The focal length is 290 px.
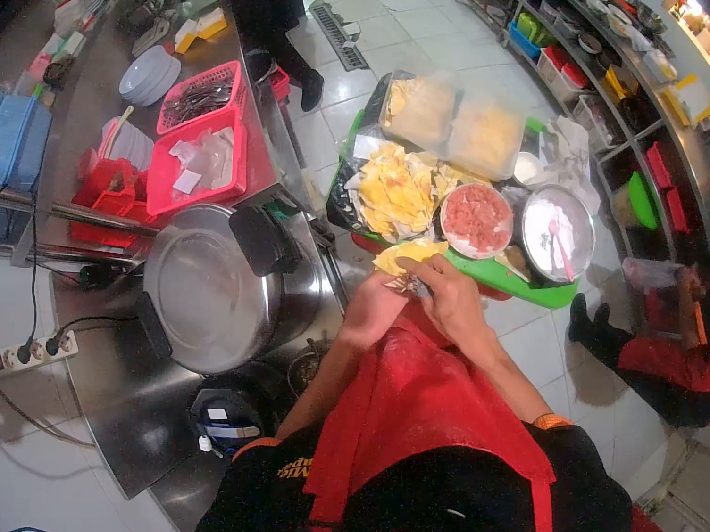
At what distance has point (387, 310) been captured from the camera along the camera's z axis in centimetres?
42.4

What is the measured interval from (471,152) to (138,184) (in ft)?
2.910

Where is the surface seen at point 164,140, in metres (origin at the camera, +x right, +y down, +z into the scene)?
(-0.573, -0.388, 0.675)

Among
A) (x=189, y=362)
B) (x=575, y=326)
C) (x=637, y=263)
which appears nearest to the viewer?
(x=189, y=362)

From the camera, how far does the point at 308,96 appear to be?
165.5cm

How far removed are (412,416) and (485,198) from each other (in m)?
0.545

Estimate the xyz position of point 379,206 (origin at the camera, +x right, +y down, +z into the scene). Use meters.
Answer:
(0.053, -0.130, 0.621)

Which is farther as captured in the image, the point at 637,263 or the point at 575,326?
the point at 575,326

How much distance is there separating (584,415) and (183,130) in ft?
8.405

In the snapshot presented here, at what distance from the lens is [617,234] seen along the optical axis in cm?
130.0

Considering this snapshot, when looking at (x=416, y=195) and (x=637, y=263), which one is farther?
(x=637, y=263)

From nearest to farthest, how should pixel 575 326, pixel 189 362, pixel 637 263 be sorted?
pixel 189 362
pixel 637 263
pixel 575 326

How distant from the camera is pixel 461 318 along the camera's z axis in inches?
13.72

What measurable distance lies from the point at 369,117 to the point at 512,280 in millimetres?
538

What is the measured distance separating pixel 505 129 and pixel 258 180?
627 millimetres

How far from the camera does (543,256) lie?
2.046 feet

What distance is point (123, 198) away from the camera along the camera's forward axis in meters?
0.567

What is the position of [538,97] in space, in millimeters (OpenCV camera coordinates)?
(1353, -1295, 1576)

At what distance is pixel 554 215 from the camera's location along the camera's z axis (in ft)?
2.008

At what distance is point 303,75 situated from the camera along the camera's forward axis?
166.8 centimetres

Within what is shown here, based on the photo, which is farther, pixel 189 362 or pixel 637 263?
pixel 637 263

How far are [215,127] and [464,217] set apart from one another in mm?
692

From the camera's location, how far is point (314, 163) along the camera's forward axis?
4.886 feet
